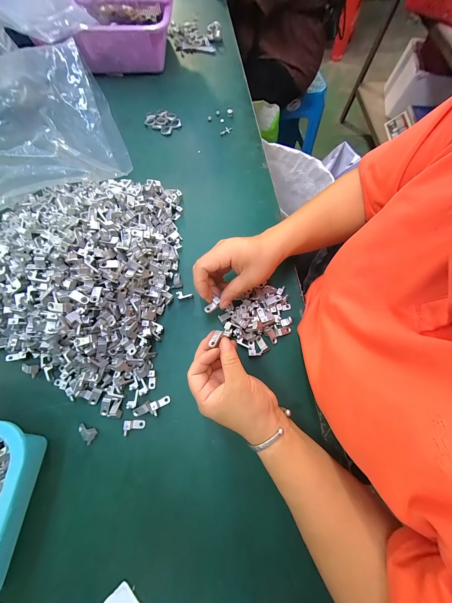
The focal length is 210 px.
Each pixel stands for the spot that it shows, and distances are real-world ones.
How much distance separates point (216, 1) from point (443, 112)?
72.9cm

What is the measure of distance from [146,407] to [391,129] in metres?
1.533

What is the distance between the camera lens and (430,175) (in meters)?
0.173

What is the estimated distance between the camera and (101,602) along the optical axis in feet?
0.703

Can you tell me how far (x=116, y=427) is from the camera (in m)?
0.268

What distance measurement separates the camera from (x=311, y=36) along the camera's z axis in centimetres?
61.9

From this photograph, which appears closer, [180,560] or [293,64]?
[180,560]

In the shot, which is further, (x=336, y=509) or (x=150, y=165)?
(x=150, y=165)

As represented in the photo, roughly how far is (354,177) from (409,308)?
212mm

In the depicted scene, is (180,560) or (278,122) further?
(278,122)

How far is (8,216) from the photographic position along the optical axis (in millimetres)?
340

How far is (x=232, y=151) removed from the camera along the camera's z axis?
0.423 meters

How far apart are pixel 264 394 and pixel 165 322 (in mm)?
167

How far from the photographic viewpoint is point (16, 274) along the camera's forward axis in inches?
10.37

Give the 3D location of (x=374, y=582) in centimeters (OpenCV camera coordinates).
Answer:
(11.7, 22.2, 17.0)

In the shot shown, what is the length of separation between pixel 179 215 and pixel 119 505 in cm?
40.2

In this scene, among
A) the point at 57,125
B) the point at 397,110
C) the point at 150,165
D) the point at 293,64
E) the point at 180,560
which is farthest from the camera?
the point at 397,110

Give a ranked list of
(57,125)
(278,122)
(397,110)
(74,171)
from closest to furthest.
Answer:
1. (57,125)
2. (74,171)
3. (278,122)
4. (397,110)

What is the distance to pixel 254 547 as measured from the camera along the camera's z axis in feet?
0.764

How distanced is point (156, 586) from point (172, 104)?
0.739 meters

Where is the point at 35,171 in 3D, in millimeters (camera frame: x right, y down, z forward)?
(-285, -194, 321)

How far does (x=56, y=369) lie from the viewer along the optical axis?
290 millimetres

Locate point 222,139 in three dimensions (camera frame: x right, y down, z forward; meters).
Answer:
(-0.007, -0.323, 0.429)
